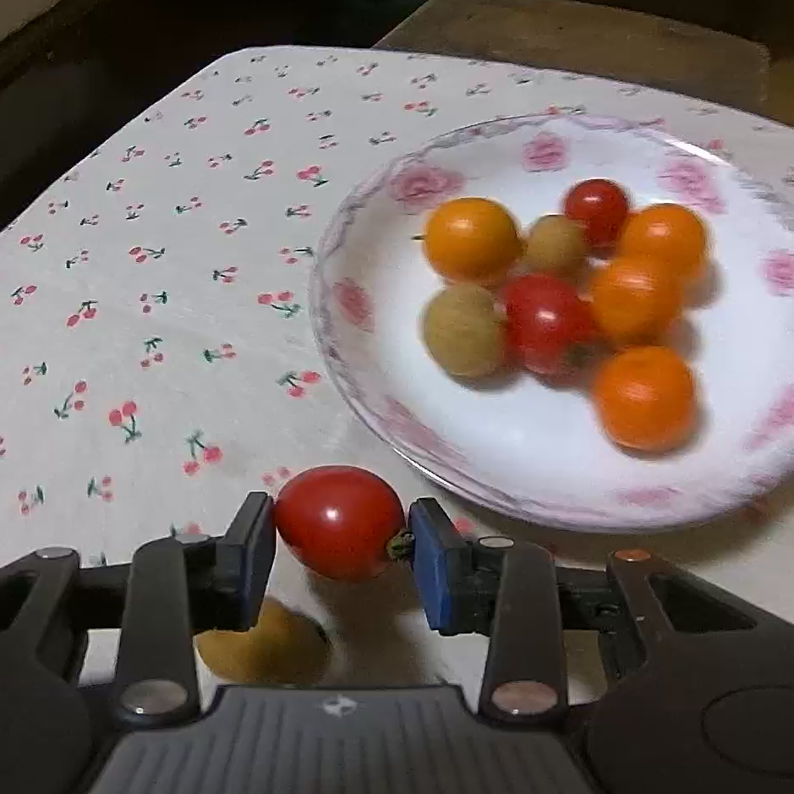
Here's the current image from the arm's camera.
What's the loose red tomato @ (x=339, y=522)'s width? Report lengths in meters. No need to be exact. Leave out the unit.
0.03

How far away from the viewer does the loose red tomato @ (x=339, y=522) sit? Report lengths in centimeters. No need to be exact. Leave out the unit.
13

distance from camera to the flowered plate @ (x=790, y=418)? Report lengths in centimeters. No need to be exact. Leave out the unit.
15

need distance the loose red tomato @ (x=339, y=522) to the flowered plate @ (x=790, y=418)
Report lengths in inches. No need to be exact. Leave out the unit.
5

